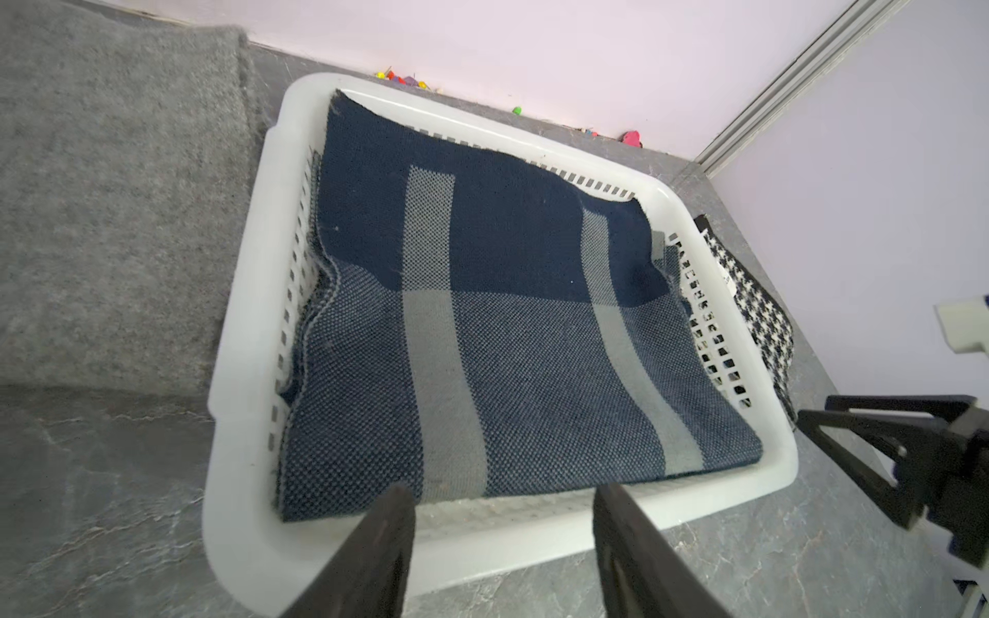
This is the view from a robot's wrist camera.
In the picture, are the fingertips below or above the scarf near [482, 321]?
Below.
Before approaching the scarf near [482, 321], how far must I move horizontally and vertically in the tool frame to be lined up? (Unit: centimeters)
Left by 0.9 centimeters, down by 2.4 centimeters.
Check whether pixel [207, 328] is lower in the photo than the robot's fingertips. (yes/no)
No.
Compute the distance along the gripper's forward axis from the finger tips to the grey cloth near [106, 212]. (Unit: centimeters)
Approximately 13.3 centimeters.
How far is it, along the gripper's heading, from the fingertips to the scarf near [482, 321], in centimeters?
Approximately 13.7 centimeters.
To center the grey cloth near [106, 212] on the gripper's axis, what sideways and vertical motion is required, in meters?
Left by 0.220 meters, up by 0.043 meters.
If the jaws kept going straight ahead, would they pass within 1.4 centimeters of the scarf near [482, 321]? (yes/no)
No.
